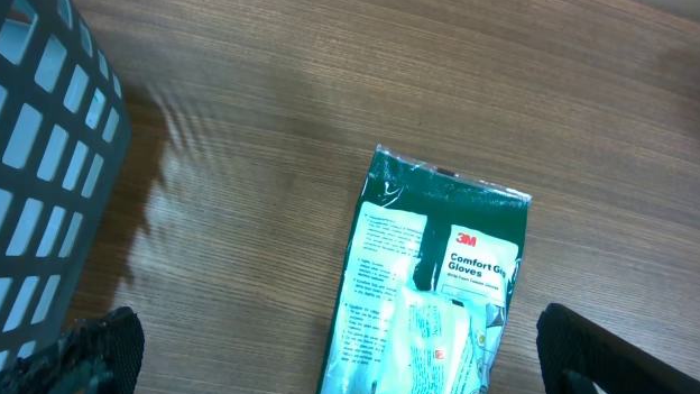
- farther object (the surface at [381, 228] | the surface at [576, 46]): the surface at [576, 46]
- larger camera distance the surface at [657, 318] or the surface at [245, 277]: the surface at [657, 318]
- Euclidean distance the surface at [657, 318] to the surface at [576, 46]: 0.261 meters
- range to the surface at [268, 126]: 0.295 meters
- the surface at [246, 163] depth from viewpoint: 0.285 meters
- camera range to the surface at [256, 217]: 0.278 meters
